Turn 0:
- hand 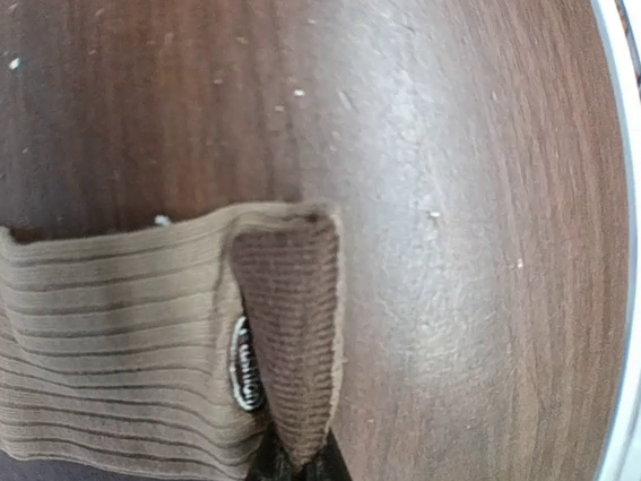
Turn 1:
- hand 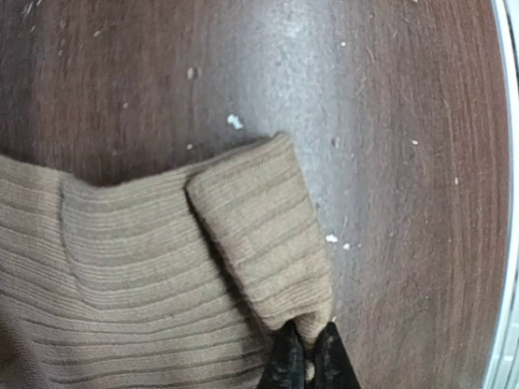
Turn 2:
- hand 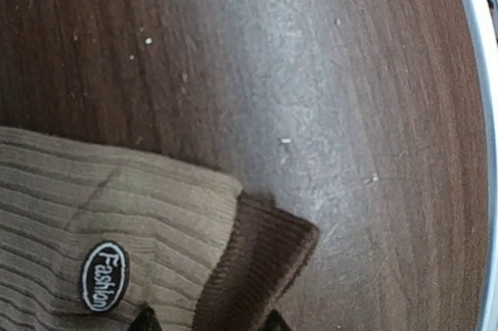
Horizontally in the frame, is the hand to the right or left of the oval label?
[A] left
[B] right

B

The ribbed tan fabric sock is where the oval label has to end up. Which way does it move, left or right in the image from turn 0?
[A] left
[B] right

A

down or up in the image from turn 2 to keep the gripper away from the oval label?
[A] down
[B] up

A

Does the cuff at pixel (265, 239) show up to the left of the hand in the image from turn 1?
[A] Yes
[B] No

A

